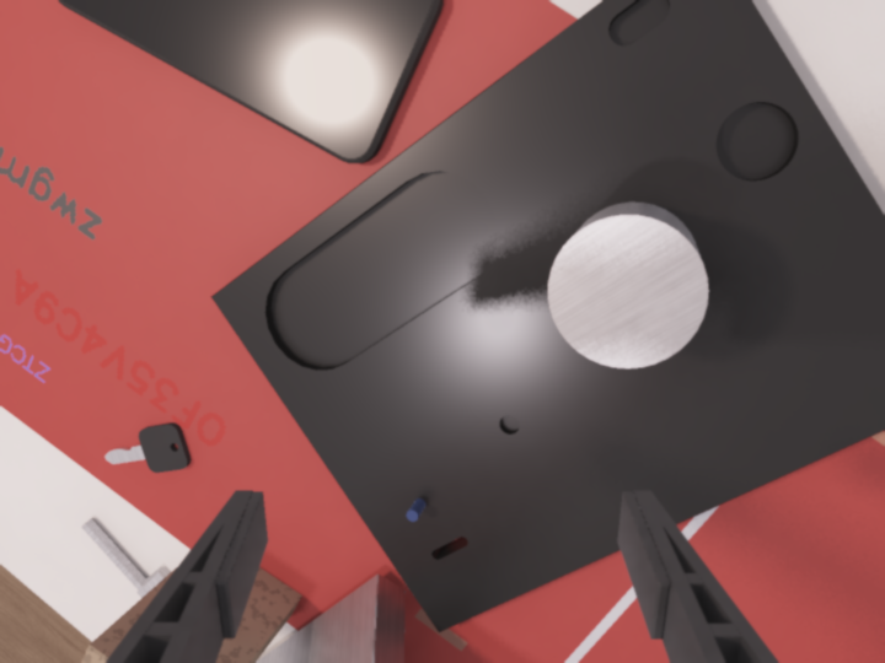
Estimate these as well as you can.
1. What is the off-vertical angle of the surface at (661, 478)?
approximately 90°
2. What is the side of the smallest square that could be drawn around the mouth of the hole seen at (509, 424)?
approximately 0.007 m
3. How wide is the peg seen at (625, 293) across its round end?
approximately 0.042 m
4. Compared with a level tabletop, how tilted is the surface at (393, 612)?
approximately 90°
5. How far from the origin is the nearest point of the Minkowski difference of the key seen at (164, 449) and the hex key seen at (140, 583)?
approximately 0.033 m
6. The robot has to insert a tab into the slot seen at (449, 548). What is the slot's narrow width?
approximately 0.004 m
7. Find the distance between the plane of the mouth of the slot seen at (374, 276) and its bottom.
approximately 0.005 m
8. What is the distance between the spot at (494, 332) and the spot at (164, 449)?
approximately 0.161 m
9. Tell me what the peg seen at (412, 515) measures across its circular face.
approximately 0.005 m
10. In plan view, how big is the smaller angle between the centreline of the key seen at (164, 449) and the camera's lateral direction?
approximately 14°
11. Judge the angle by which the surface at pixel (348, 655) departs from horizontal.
approximately 65°
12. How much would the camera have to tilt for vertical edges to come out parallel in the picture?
approximately 69°
